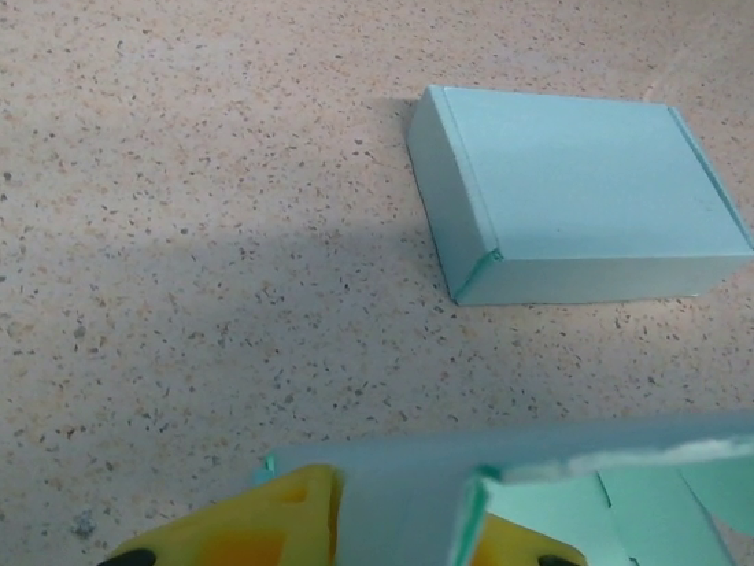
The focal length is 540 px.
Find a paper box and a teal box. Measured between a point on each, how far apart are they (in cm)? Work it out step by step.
Paper box: at (624, 491), depth ≈ 21.5 cm
Teal box: at (561, 199), depth ≈ 24.5 cm
Difference across the image ≈ 12.5 cm
Depth difference = 24.5 - 21.5 = 3.0 cm
Straight-line distance = √(difference across the image² + depth difference²) = √(12.5² + 3.0²) = 12.9 cm
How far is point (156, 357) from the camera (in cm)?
21.0
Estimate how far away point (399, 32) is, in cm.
34.8
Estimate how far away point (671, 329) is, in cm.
27.8
